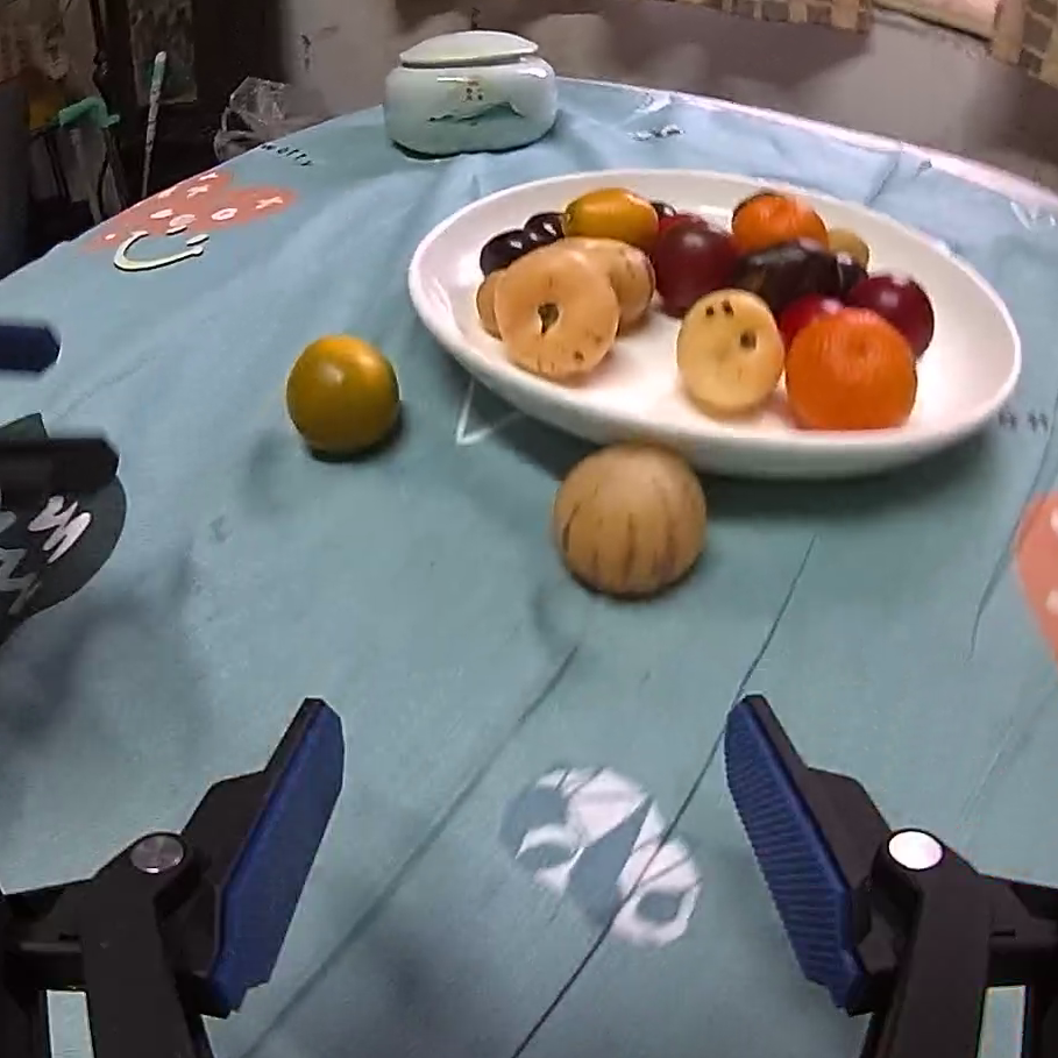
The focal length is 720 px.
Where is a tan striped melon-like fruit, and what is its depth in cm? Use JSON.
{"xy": [627, 520], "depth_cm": 17.9}
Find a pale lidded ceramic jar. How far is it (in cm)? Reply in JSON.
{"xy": [469, 91], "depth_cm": 44.2}
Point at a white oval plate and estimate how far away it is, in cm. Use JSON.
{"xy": [953, 433], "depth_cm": 19.0}
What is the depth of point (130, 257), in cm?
36.9
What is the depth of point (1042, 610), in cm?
18.1
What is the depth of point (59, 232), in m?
2.00
